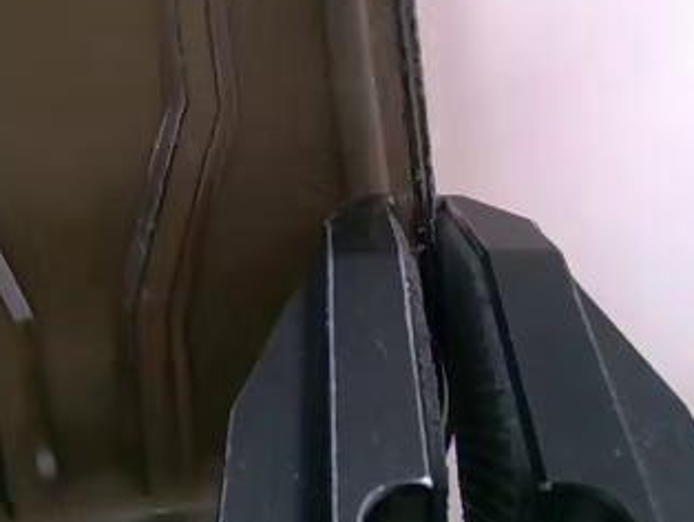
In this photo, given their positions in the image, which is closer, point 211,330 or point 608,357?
point 608,357

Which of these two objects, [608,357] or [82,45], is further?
[82,45]

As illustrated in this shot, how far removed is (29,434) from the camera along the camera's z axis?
9.2 cm

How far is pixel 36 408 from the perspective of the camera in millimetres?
93

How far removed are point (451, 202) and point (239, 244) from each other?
0.96 inches

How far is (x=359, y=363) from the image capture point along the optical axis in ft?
0.220

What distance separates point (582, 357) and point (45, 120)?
6.3 cm

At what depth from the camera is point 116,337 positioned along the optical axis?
0.309 ft

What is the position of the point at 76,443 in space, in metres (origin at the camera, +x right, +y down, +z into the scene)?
(-0.029, 0.019, 0.092)

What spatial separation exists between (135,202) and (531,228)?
0.143 ft

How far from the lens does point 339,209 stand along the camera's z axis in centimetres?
9.9

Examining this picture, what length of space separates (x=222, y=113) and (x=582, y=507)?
58mm

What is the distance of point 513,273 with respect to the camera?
0.076 m

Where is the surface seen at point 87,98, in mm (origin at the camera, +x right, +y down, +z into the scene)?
(-30, -19, 97)

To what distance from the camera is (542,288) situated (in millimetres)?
75

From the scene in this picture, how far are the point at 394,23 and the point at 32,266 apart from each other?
0.050 m

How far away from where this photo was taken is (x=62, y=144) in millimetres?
96

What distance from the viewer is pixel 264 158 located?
0.099 metres

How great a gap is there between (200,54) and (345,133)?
1.9cm

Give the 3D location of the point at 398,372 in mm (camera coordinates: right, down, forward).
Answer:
(4, 8, 66)
